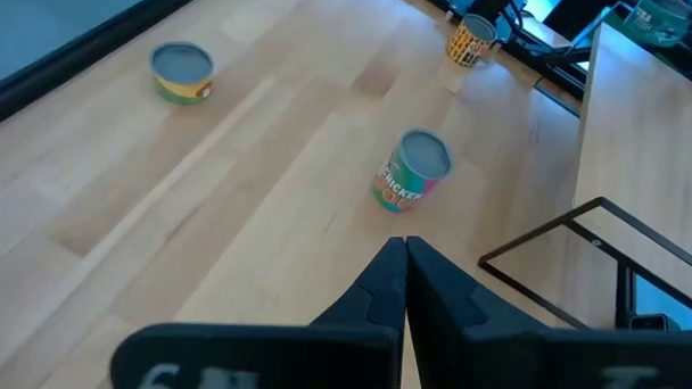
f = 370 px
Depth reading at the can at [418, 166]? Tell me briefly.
39.4 centimeters or so.

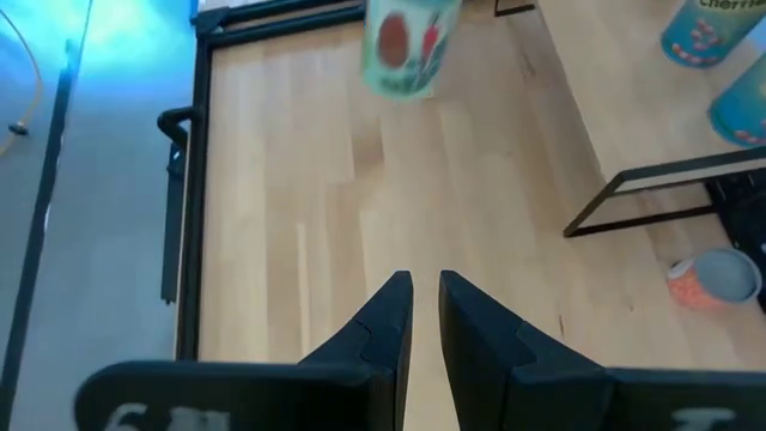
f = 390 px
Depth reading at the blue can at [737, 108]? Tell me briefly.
35.9 centimeters or so.

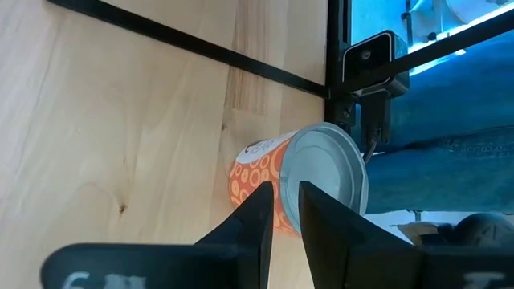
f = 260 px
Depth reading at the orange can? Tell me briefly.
12.6 centimeters or so.

